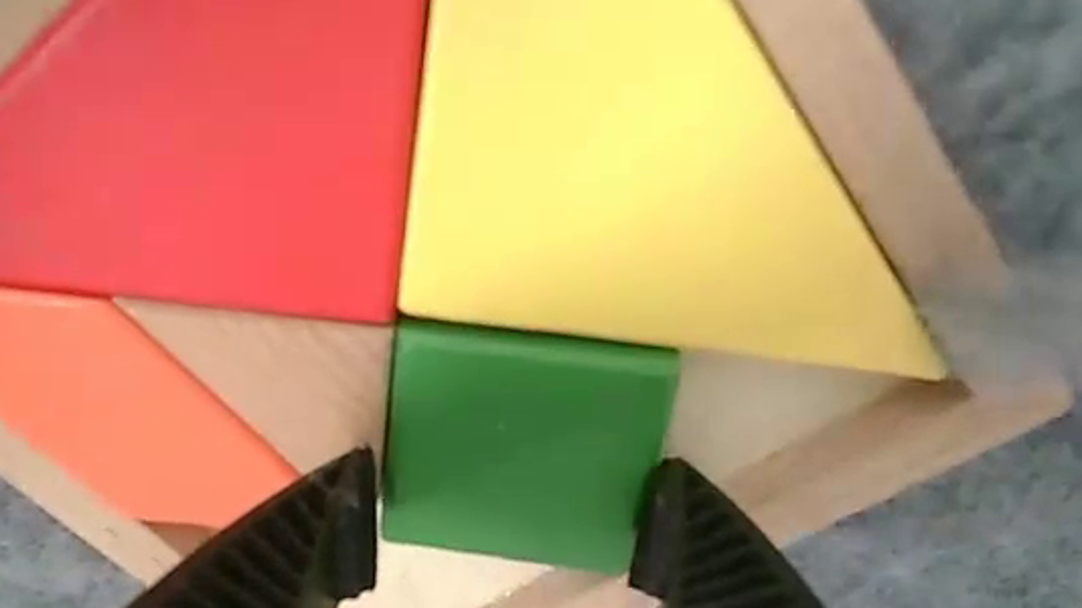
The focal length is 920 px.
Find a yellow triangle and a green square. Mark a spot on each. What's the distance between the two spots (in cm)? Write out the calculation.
Yellow triangle: pixel (621, 116), depth ≈ 10.1 cm
Green square: pixel (529, 428), depth ≈ 11.8 cm
Gap in the image plane ≈ 3.7 cm
Depth gap = 11.8 - 10.1 = 1.7 cm
Straight-line distance = sqrt(gap in the image plane^2 + depth gap^2) = sqrt(3.7^2 + 1.7^2) = 4.1 cm
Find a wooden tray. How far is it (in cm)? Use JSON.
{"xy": [833, 76], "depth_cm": 9.9}
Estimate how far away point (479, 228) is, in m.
0.11
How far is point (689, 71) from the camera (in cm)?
9.9
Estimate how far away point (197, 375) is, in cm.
11.9
